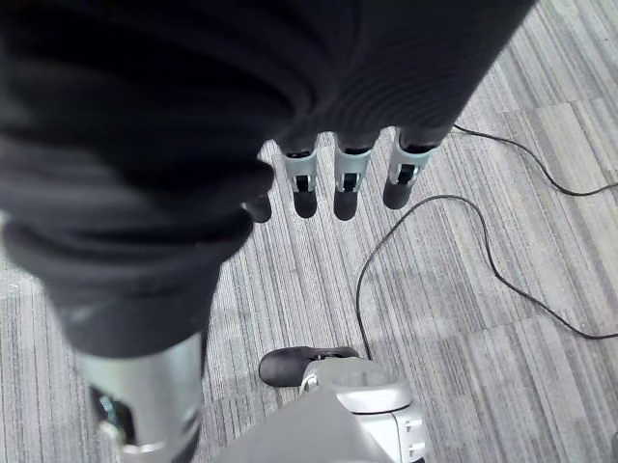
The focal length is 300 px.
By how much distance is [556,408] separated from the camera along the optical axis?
559 millimetres

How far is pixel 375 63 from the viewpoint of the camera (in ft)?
0.213

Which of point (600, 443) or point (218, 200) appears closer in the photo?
point (218, 200)

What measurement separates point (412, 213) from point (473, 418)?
0.395m

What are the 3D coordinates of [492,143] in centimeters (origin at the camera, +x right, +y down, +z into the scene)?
(43.7, -22.8, 66.9)

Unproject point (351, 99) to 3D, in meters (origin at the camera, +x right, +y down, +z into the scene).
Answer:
(0.014, -0.036, 0.074)

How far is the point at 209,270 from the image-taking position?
0.068 m

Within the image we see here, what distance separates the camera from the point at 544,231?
2.078ft

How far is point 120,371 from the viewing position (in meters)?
0.073

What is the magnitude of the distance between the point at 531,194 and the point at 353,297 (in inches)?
17.66

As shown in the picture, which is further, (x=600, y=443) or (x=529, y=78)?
(x=529, y=78)

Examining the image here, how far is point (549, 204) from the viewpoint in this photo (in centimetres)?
64.7

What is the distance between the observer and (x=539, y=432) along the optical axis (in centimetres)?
54.9

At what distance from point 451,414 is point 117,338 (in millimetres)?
647

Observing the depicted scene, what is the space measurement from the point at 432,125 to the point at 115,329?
4.03 inches

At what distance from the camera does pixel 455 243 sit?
62.0cm

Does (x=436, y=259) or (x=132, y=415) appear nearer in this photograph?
(x=132, y=415)

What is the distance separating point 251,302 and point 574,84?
90.7cm

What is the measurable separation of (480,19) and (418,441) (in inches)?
12.07

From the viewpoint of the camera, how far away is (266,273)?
585 millimetres

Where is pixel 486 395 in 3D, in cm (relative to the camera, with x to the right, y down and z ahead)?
(35.3, 27.5, 56.0)

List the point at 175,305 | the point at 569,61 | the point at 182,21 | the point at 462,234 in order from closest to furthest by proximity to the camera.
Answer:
the point at 182,21, the point at 175,305, the point at 462,234, the point at 569,61

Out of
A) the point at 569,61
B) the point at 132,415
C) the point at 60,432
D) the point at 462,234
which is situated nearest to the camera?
the point at 132,415
